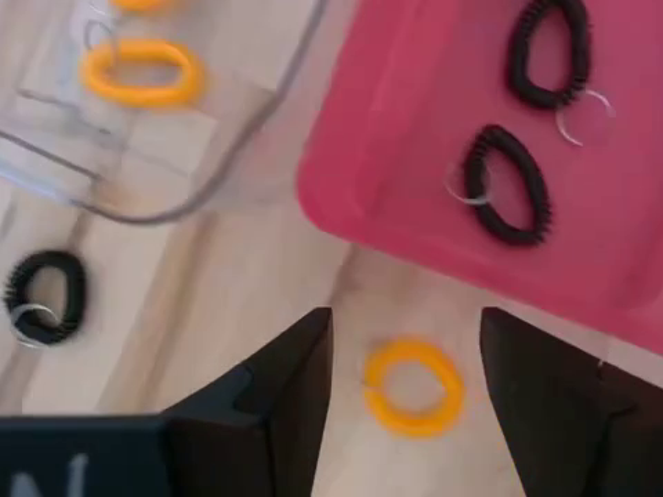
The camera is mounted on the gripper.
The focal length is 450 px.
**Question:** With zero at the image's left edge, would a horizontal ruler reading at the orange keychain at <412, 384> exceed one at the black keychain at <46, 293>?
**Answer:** yes

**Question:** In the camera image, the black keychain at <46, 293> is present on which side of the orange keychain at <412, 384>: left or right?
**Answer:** left

